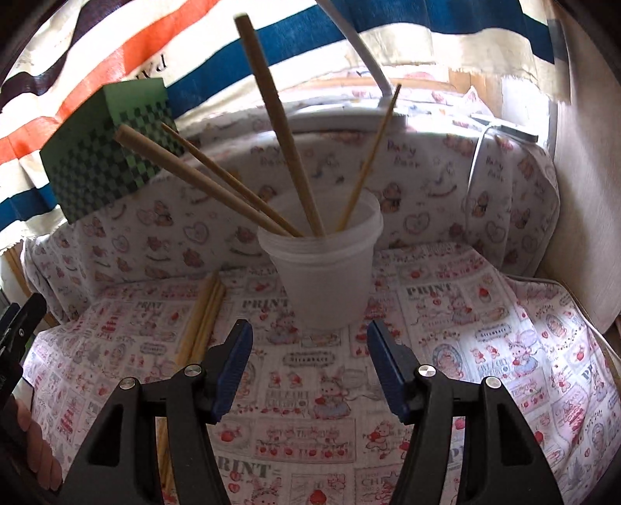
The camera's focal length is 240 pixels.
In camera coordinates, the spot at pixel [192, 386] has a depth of 65mm.
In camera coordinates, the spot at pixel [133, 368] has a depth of 187mm.
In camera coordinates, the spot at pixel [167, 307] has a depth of 259mm.
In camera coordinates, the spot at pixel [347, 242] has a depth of 145mm.
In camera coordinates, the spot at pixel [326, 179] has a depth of 225mm.
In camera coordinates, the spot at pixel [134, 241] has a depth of 258mm.
